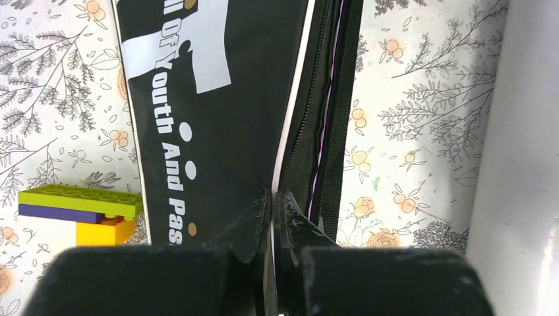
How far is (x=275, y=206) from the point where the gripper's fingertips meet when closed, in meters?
0.03

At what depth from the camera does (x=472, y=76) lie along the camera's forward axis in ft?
0.75

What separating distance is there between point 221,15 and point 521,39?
199 mm

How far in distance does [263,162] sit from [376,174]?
13.7 centimetres

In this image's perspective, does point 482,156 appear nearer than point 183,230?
No

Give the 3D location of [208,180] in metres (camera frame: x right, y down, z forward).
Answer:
(-0.042, 0.011, 0.165)

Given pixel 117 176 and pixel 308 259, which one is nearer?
pixel 308 259

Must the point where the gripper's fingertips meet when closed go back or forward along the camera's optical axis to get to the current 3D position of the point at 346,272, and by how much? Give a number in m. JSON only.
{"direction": "back", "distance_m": 0.118}

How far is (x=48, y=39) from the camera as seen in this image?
23.9 centimetres

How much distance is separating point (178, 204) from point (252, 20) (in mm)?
118

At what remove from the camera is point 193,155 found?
170 millimetres

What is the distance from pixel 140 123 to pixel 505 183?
0.26 meters

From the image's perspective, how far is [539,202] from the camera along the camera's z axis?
0.596 ft

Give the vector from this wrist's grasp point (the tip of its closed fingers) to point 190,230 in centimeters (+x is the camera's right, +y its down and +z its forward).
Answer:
(-5.4, 2.5, 2.9)

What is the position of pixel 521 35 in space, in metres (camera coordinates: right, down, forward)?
(0.164, -0.086, 0.192)

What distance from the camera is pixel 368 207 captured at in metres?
0.25

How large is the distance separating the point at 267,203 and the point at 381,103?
0.529 feet

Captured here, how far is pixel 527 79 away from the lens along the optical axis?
186mm

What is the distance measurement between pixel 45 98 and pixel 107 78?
60 millimetres

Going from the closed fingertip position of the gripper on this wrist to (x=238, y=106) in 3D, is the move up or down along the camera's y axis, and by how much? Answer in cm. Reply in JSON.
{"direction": "up", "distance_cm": 4.7}

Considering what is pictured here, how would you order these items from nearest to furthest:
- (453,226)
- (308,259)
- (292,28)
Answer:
(308,259)
(292,28)
(453,226)

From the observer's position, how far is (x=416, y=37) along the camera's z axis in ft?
0.75

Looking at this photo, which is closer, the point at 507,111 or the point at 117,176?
the point at 507,111

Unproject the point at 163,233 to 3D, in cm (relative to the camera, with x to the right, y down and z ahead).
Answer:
(-8.1, 5.0, 19.4)

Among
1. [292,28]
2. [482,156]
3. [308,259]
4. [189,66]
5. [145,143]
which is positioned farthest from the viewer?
[482,156]

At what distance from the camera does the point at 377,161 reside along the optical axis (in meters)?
0.24

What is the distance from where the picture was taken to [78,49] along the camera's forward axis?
9.41 inches
